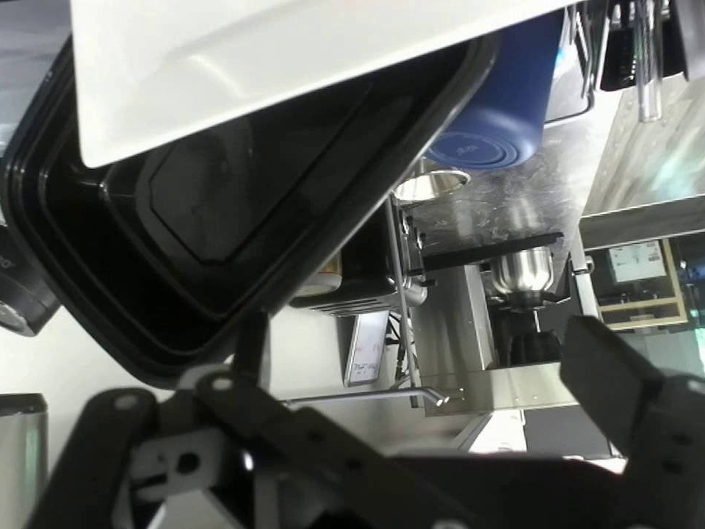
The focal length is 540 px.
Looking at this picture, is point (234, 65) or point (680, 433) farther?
point (234, 65)

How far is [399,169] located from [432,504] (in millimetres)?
181

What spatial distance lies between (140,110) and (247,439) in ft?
0.450

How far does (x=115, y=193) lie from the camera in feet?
0.922

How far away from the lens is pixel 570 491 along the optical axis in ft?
0.293

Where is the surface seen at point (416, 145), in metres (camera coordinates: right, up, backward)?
(0.027, 0.052, -0.236)

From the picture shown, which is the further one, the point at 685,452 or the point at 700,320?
the point at 700,320

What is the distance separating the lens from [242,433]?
0.318ft

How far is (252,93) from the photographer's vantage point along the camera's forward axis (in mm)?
175

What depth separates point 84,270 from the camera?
0.843 feet

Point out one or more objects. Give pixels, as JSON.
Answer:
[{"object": "box", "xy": [239, 191]}]

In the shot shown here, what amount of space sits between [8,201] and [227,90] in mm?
153

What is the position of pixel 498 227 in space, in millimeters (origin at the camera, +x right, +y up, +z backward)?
(359, 92, -1361)

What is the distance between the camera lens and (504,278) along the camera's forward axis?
1.572m

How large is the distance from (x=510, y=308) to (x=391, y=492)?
1635 millimetres

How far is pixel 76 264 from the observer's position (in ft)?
0.845

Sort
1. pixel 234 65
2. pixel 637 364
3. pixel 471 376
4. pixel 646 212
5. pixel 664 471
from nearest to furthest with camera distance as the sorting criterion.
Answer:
pixel 664 471 → pixel 637 364 → pixel 234 65 → pixel 471 376 → pixel 646 212

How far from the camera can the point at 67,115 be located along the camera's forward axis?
26.1cm
